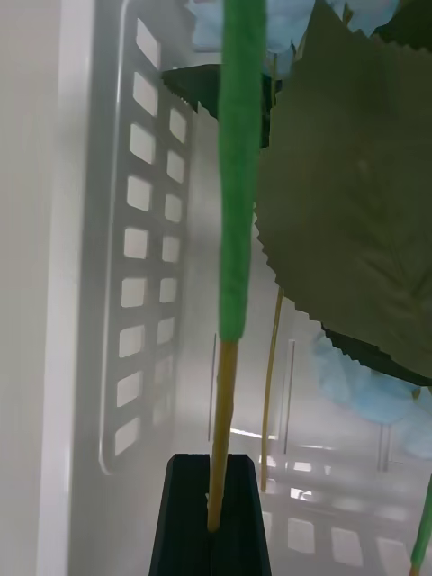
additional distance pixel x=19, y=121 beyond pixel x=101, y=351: 11 cm
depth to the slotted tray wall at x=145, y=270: 19 cm
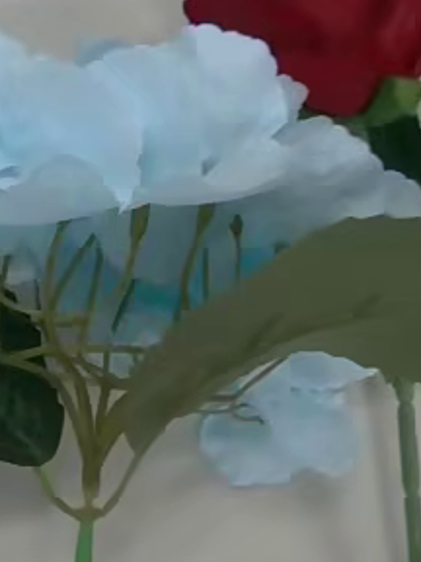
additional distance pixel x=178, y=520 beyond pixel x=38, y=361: 4 cm
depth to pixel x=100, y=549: 23 cm
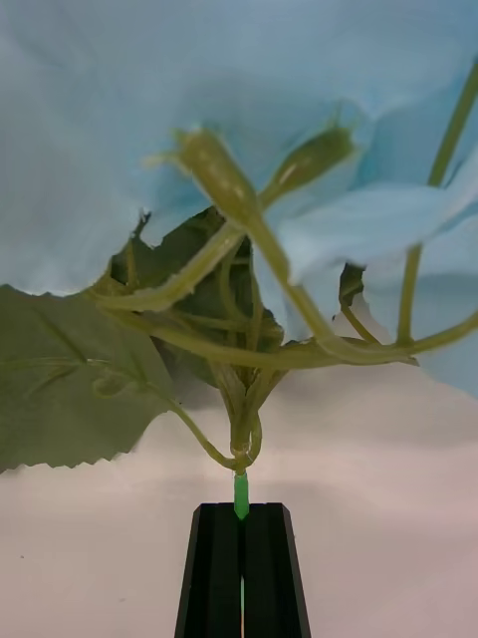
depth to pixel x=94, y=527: 19 cm
